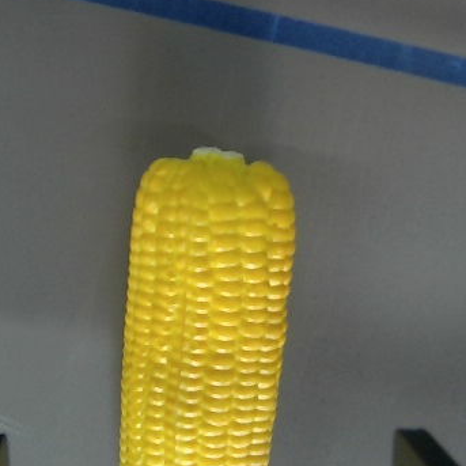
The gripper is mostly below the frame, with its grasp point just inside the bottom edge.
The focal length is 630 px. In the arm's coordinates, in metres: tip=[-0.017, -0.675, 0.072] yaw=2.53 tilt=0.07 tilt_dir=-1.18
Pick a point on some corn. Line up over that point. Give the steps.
Corn: pixel (213, 215)
Going straight down, the gripper lands at: (194, 416)
Gap right in the picture ≈ 0.006 m
Gap up in the picture ≈ 0.058 m
Picture right, in the arm's axes = (cos(yaw), sin(yaw)) = (cos(2.53), sin(2.53)) = (-0.819, 0.574)
Picture up, in the arm's axes = (-sin(yaw), cos(yaw)) = (-0.574, -0.819)
Move = gap right × picture right + gap up × picture up = 0.006 × (-0.819, 0.574) + 0.058 × (-0.574, -0.819) = (-0.038, -0.044) m
Target = tip + move = (-0.017, -0.675) + (-0.038, -0.044) = (-0.055, -0.719) m
Distance to move = √((-0.038)² + (-0.044)²) = 0.058 m
Lined up before moving (within 0.02 m)? 0.058 ≥ 0.02, so no
